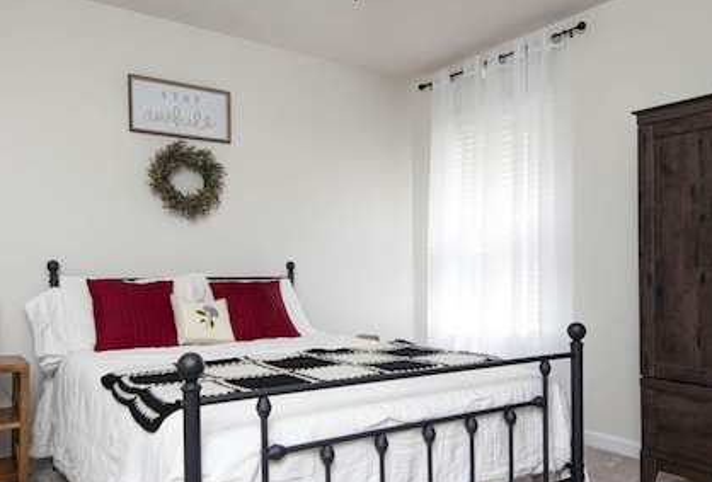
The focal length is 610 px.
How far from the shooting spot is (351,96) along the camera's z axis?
4.60 m

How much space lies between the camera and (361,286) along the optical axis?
4.59 metres

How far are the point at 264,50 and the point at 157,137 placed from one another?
1.00 metres

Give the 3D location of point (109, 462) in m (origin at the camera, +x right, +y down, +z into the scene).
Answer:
(-0.77, 0.69, 1.90)

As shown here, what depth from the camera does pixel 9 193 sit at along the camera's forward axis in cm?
319

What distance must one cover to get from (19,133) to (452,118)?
9.12 ft

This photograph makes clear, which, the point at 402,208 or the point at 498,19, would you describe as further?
the point at 402,208

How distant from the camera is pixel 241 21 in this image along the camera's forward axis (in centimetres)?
375

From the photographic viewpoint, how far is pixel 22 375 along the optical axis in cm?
271

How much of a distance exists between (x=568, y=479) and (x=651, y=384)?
878 millimetres

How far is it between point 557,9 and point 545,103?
1.78 ft

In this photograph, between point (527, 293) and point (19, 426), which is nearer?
point (19, 426)

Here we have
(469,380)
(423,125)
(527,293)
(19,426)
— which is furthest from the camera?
(423,125)

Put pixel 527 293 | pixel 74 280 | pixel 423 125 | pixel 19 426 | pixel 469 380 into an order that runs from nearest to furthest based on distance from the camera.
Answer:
pixel 469 380 → pixel 19 426 → pixel 74 280 → pixel 527 293 → pixel 423 125

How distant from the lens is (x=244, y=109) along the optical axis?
13.2 ft

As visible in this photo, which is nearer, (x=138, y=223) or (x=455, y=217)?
(x=138, y=223)

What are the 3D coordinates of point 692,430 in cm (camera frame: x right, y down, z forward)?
(147, 83, 267)

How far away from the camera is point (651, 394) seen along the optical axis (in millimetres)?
2828

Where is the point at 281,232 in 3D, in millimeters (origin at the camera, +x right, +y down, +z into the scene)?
(-508, -59, 4165)

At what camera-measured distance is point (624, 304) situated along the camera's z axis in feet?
11.3

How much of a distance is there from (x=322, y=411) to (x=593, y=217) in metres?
2.48

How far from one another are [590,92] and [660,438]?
198 centimetres

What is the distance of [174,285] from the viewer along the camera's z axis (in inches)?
133
